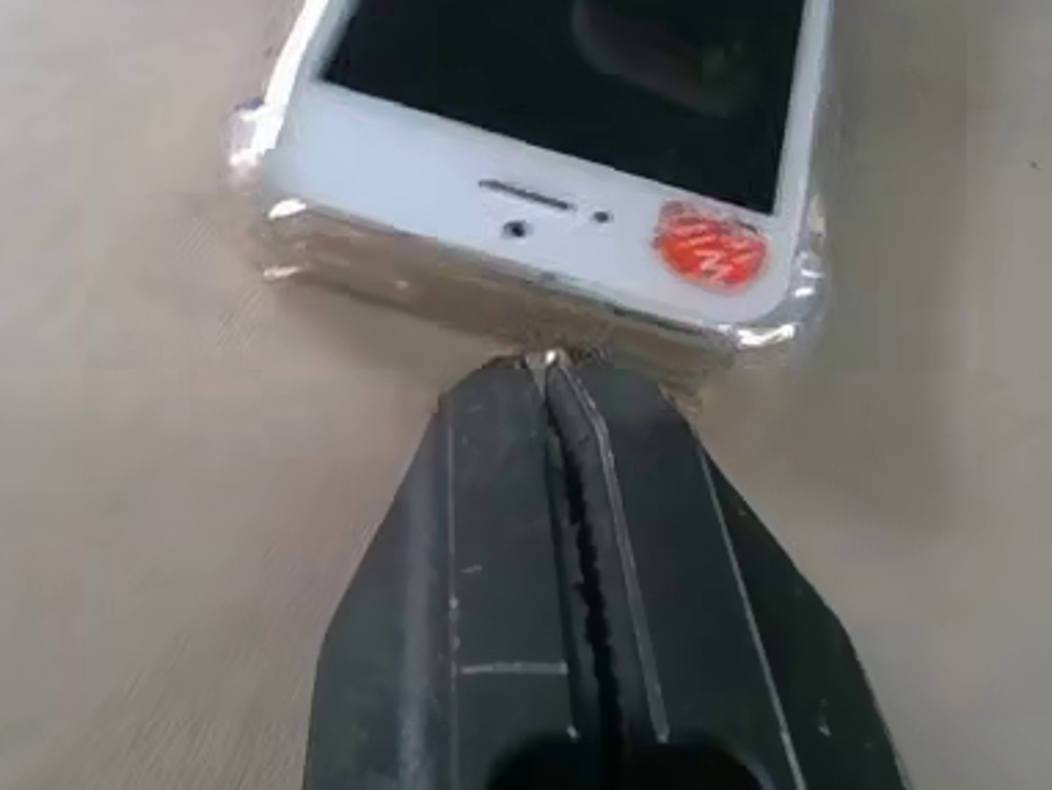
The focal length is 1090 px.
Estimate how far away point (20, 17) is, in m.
0.136
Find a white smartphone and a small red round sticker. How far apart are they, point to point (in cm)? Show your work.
White smartphone: at (552, 64), depth ≈ 12.2 cm
Small red round sticker: at (709, 249), depth ≈ 11.1 cm
Difference across the image ≈ 2.6 cm
Depth difference = 12.2 - 11.1 = 1.1 cm
Straight-line distance = sqrt(difference across the image^2 + depth difference^2) = sqrt(2.6^2 + 1.1^2) = 2.8 cm
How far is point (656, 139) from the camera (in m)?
0.119
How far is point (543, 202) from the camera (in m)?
0.112
